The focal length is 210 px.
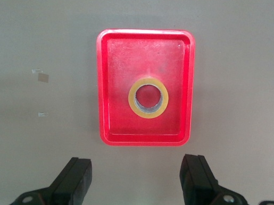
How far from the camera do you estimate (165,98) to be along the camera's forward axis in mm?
561

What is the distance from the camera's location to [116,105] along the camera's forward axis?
2.031ft

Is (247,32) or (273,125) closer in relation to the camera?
(247,32)

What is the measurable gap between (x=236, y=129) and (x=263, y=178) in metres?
0.200

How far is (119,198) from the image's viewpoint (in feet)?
2.281

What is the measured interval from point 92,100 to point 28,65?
20.5cm

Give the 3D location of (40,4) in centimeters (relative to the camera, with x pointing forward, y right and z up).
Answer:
(56.3, -26.1, 26.7)

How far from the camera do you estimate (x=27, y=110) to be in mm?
637

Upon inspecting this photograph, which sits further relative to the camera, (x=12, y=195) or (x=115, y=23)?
(x=12, y=195)

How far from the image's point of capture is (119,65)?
23.26 inches

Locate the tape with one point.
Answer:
(148, 98)

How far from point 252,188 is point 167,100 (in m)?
0.431

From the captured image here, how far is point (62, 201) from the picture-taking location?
16.1 centimetres

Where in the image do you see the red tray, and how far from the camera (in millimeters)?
[109, 89], 609 millimeters

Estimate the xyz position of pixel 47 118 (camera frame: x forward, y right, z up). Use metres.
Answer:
(0.640, -0.269, -0.048)

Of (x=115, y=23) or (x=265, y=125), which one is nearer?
(x=115, y=23)

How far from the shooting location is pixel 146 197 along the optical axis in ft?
2.266

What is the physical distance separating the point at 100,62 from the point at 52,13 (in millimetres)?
187

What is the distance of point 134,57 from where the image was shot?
0.582 metres
